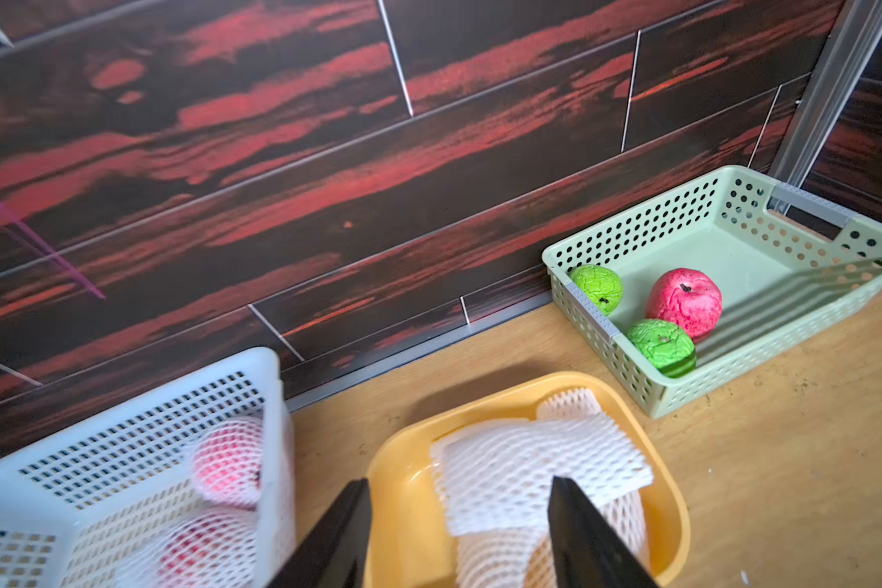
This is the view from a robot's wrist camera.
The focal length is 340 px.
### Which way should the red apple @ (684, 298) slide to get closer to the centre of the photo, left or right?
left

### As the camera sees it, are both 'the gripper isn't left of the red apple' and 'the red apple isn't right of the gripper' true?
no

